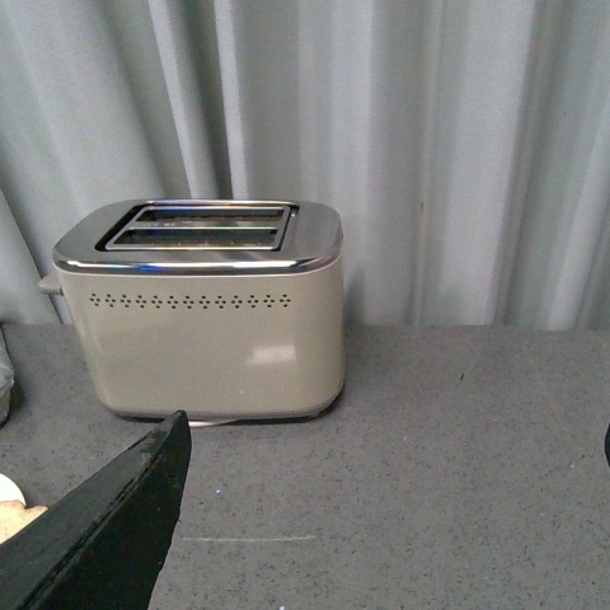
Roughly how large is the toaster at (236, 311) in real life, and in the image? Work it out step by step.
Real size ≈ 23.8 cm
Edge pixels: (70, 311), (342, 311)
Size in pixels = 342 − 70 = 272 px
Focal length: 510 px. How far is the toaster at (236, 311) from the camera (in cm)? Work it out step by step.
Depth = focal length × real size ÷ size in pixels = 510 × 23.8 ÷ 272 = 44.6 cm
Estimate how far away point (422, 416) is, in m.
0.52
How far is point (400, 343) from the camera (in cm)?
63.1
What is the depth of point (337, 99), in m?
0.56
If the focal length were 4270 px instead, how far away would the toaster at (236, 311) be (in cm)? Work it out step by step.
Depth = focal length × real size ÷ size in pixels = 4270 × 23.8 ÷ 272 = 373.6 cm
